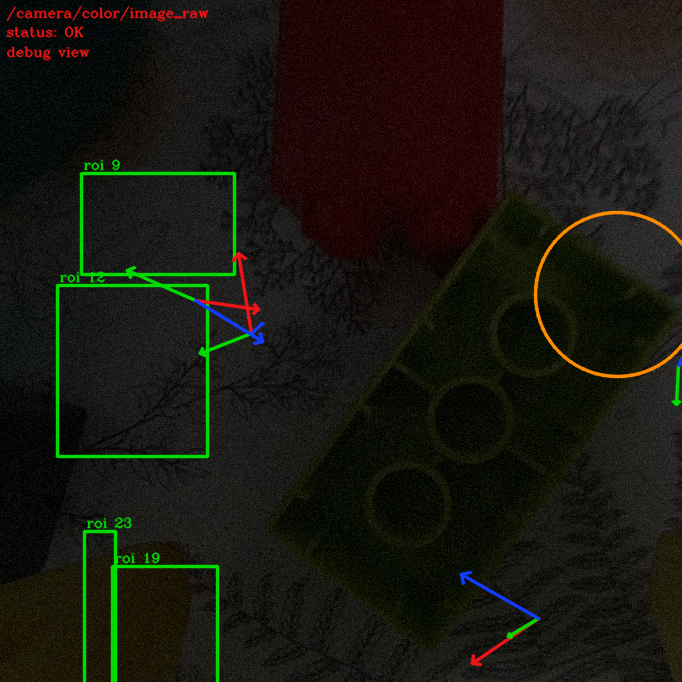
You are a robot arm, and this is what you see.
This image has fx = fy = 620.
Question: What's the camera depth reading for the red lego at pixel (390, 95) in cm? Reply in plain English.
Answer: Looking through the camera, the red lego at pixel (390, 95) is about 8.5 cm away.

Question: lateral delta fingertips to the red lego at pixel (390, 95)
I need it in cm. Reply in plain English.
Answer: Relative to the jaws, the side-to-side position of the red lego at pixel (390, 95) is 0.4 cm to the left.

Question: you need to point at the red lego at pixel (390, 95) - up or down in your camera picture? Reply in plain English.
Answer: In image space, the end effector points at the red lego at pixel (390, 95) after moving up.

